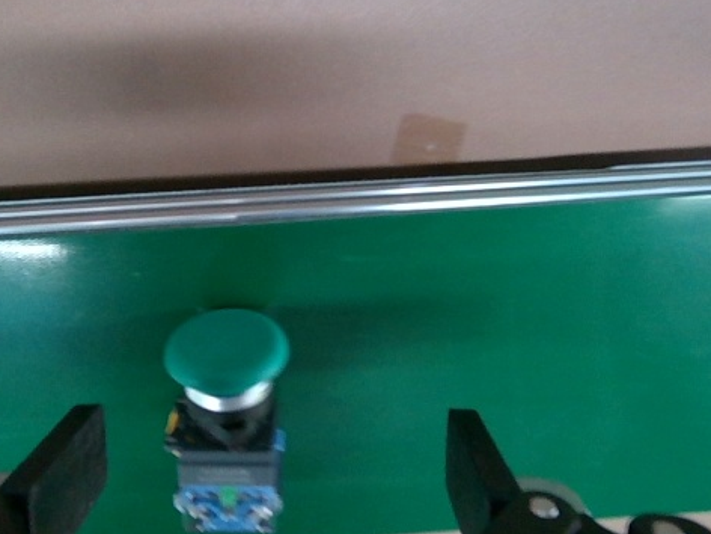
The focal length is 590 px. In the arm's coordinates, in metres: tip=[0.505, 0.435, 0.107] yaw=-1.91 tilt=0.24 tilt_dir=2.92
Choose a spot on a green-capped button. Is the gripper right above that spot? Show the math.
Green-capped button: at (223, 352)
Where the gripper would land: (283, 352)
Gap right in the picture ≈ -0.021 m
Gap up in the picture ≈ 0.001 m
Picture right, in the arm's axes = (cos(yaw), sin(yaw)) = (cos(-1.91), sin(-1.91)) = (-0.333, -0.943)
Picture up, in the arm's axes = (-sin(yaw), cos(yaw)) = (0.943, -0.333)
Move = gap right · picture right + gap up · picture up = -0.021 · (-0.333, -0.943) + 0.001 · (0.943, -0.333) = (0.008, 0.019) m
New position = tip + move = (0.505, 0.435) + (0.008, 0.019) = (0.513, 0.454) m
Distance to move = √(0.008² + 0.019²) = 0.021 m
Lined up (within 0.02 m)? 0.021 ≥ 0.02, so no
